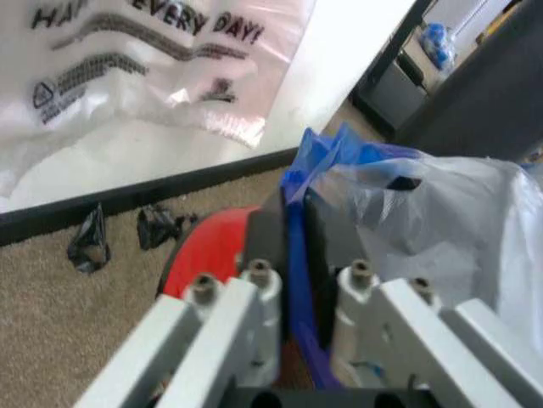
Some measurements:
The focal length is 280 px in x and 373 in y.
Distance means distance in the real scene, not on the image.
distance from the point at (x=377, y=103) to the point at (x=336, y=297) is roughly 43 inches
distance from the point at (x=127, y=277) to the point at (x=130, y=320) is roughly 2 inches
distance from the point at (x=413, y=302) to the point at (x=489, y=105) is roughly 27 inches
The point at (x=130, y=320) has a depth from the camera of 16 inches.
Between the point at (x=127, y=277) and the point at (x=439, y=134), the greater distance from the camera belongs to the point at (x=439, y=134).
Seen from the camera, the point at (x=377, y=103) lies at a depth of 42 inches.
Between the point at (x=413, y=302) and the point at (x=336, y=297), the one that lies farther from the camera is the point at (x=336, y=297).
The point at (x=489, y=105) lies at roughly 22 inches from the camera.
